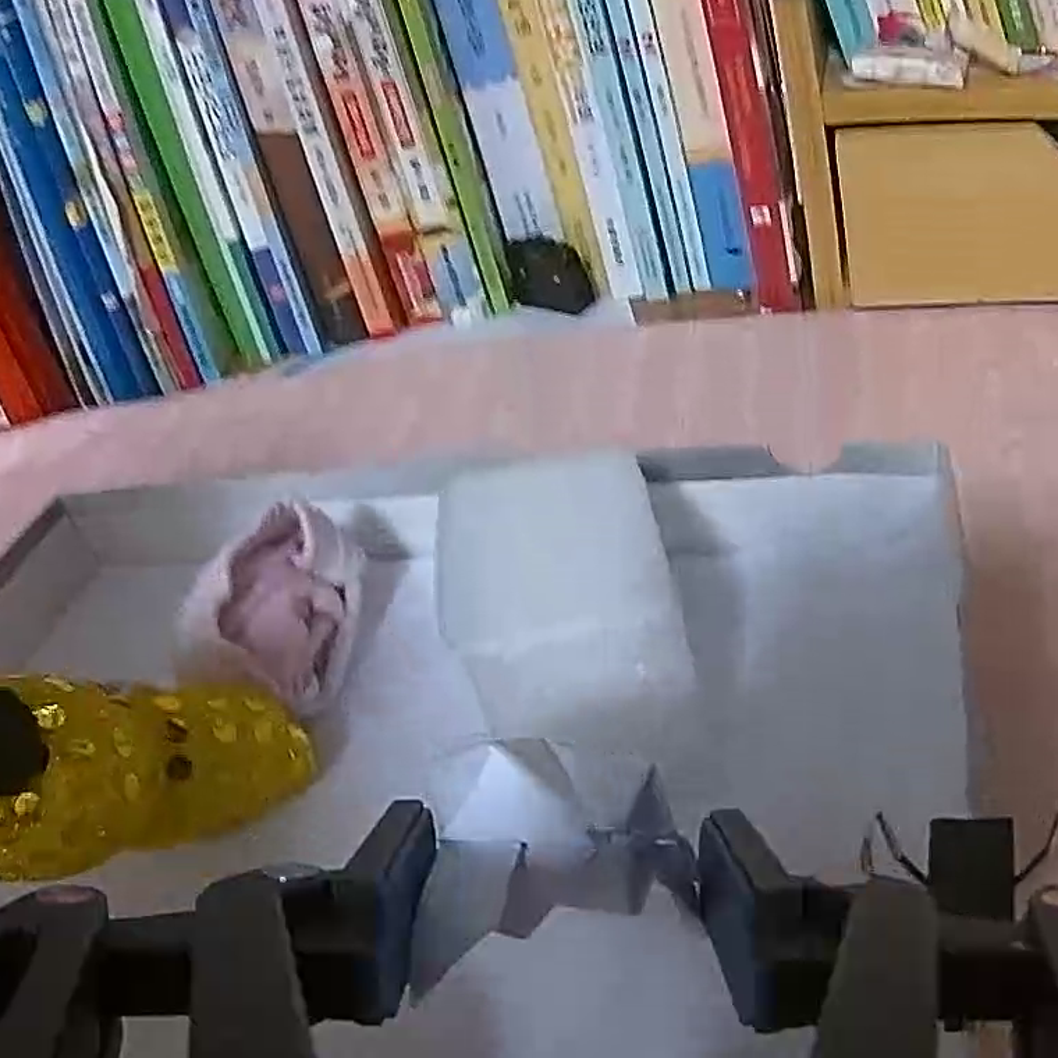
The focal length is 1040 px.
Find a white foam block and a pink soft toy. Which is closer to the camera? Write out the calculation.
White foam block: at (564, 597), depth ≈ 20.6 cm
Pink soft toy: at (286, 611), depth ≈ 26.6 cm
Comparison: 20.6 < 26.6
Closer: white foam block
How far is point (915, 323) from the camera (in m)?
0.363
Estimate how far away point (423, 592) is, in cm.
29.7
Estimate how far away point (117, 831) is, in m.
0.196
